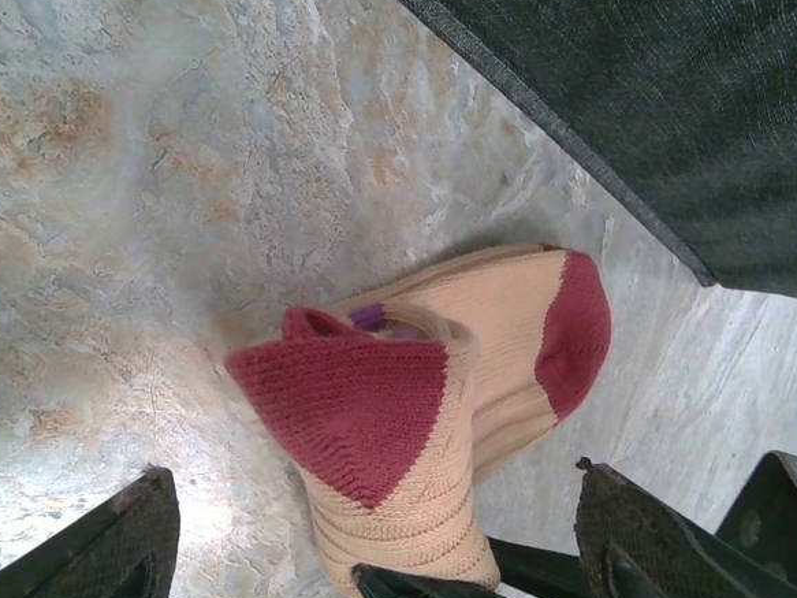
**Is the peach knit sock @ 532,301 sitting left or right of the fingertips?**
I'd say right.

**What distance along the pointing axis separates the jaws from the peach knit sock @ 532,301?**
4.1 inches along the approach axis.

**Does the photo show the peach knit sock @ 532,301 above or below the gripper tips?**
The peach knit sock @ 532,301 appears above the gripper tips in the photo.

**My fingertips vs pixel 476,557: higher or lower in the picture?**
In the picture, the fingertips appear higher than pixel 476,557.

